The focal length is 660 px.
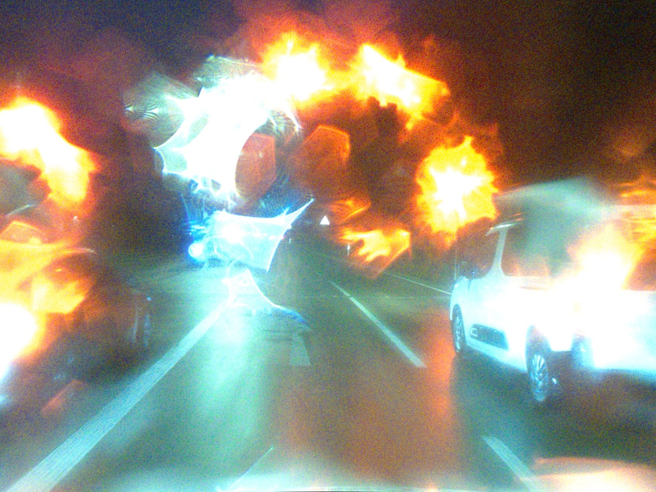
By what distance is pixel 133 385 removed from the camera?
22.4 feet

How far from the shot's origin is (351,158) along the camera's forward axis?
228 feet

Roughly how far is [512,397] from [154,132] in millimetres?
29044

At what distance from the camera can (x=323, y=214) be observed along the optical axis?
5982cm

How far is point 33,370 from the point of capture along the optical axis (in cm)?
503

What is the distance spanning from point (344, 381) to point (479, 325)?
2079 millimetres

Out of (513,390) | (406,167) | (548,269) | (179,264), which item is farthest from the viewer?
(406,167)

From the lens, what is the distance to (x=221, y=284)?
33.2 metres

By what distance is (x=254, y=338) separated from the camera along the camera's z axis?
1000 cm

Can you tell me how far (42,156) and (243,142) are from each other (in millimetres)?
29187

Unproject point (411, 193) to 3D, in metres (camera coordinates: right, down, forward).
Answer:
(5.79, -3.49, 46.18)

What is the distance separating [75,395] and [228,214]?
35572mm

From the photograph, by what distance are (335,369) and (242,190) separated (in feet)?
111

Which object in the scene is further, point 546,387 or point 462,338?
point 462,338

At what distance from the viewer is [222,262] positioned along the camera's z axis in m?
33.2

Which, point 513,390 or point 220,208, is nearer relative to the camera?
point 513,390

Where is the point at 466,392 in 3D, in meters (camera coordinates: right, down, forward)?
(1.41, 1.42, 6.74)

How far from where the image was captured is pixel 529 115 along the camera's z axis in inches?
996

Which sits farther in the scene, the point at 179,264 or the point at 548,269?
the point at 179,264

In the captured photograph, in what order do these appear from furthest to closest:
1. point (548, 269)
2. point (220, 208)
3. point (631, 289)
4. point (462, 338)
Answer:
point (220, 208)
point (462, 338)
point (548, 269)
point (631, 289)

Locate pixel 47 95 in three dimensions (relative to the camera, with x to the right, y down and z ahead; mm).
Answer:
(-5067, -2601, 11947)

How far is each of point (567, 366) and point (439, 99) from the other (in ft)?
58.1

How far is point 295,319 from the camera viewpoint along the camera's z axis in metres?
12.2
